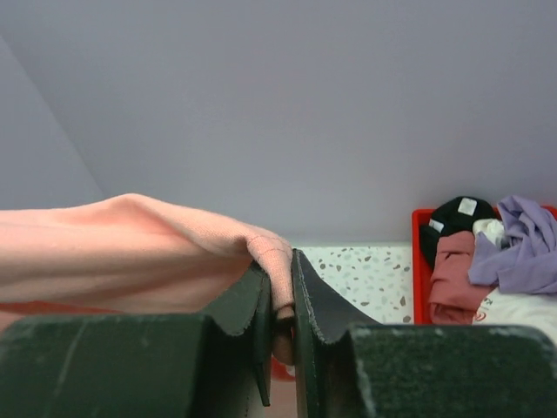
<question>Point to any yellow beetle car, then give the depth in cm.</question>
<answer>The camera can't see the yellow beetle car from here.</answer>
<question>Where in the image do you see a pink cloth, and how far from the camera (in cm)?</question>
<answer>(280, 261), 11.8 cm</answer>
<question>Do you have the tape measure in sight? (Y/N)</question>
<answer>N.</answer>
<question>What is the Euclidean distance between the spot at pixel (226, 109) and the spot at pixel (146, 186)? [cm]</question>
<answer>37.8 cm.</answer>
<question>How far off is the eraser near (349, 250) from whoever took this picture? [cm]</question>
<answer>I don't see the eraser anywhere in the frame.</answer>
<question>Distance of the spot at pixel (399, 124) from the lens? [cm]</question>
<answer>69.7 cm.</answer>
